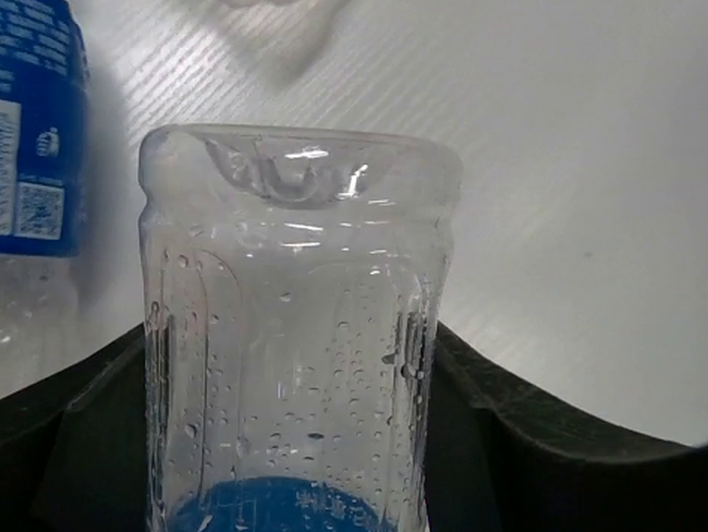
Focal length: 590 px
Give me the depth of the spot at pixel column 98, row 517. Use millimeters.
91 millimeters
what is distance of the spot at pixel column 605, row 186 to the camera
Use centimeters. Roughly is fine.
23 centimeters
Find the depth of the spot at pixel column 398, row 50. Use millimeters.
213 millimeters
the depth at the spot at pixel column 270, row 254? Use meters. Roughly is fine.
0.10 meters
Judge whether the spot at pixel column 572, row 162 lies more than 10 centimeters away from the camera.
yes
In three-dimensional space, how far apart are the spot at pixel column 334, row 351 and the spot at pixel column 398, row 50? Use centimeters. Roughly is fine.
14 centimeters
